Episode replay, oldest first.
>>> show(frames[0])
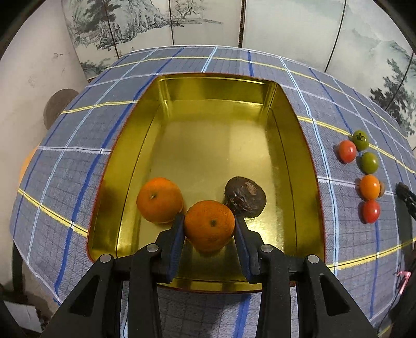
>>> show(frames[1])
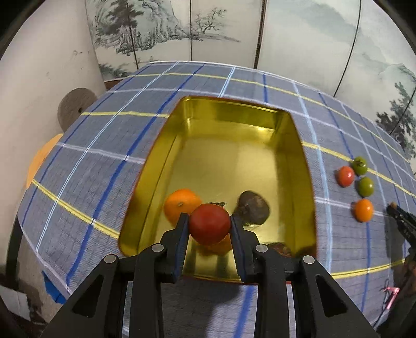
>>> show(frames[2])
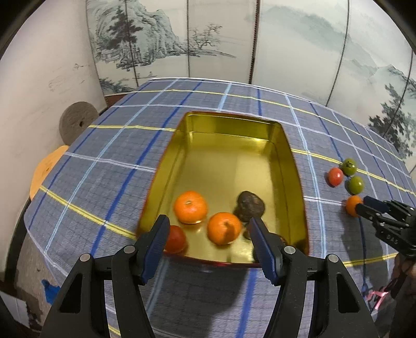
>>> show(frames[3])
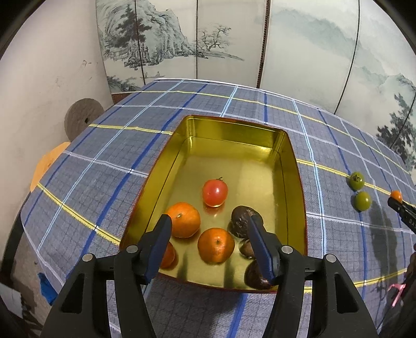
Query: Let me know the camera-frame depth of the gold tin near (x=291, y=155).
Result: ~0.208 m
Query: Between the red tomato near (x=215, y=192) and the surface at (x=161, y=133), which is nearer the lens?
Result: the red tomato near (x=215, y=192)
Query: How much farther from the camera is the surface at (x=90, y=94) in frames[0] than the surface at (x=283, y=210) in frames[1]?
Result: 0.094 m
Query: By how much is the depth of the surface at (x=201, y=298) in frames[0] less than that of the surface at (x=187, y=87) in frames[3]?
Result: 0.363 m
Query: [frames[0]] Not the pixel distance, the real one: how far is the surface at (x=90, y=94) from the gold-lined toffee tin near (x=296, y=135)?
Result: ~0.432 m
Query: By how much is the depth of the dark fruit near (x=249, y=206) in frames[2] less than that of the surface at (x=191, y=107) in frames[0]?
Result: 0.041 m
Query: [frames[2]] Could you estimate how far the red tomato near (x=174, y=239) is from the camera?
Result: ~0.156 m
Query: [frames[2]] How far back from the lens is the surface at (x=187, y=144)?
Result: ~0.283 m
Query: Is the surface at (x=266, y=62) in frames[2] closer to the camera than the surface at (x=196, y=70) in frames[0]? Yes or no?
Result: no
